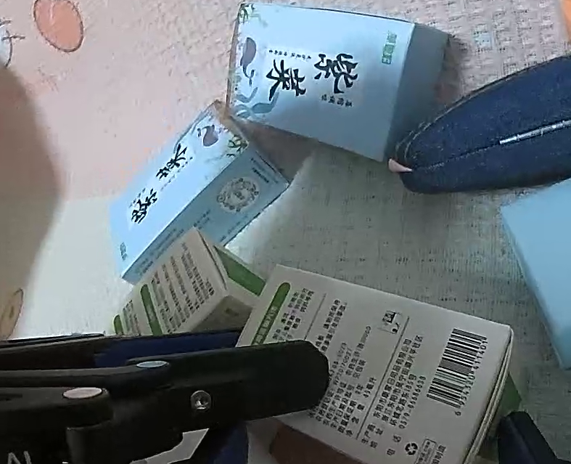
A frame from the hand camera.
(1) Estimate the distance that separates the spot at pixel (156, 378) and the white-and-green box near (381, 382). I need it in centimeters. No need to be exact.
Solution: About 5 cm.
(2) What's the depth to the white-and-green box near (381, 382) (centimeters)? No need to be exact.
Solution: The camera is 10 cm from the white-and-green box near (381, 382).
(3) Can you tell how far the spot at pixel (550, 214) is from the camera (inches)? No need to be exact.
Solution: 5 in or so.
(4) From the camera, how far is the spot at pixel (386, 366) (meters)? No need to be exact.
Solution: Roughly 0.11 m from the viewpoint.
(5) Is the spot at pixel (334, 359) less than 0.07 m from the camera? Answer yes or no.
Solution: No
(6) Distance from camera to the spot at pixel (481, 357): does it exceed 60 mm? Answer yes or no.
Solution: Yes
